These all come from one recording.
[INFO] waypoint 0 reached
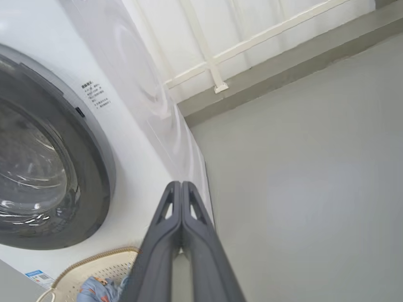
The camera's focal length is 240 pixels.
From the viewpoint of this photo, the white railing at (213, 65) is 1156mm away.
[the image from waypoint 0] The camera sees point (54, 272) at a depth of 623mm.
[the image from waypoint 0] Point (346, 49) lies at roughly 1077mm from the camera.
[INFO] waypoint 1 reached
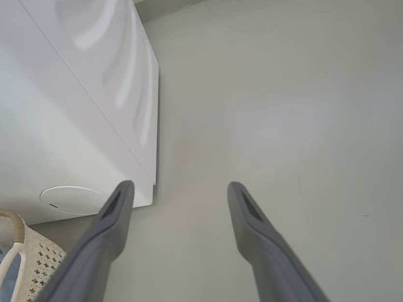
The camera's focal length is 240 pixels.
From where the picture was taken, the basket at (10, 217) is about 290mm away.
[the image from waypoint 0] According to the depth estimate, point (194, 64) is 1172mm from the camera.
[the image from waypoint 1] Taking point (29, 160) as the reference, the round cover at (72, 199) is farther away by 85mm.
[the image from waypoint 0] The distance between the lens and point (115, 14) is 497mm.
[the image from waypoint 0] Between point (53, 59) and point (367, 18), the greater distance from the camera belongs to point (367, 18).
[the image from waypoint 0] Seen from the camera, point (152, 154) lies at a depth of 440mm.
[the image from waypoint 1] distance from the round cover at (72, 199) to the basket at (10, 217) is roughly 80mm
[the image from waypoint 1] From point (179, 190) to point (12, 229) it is 266mm.
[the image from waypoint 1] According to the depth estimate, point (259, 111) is 466mm from the camera.
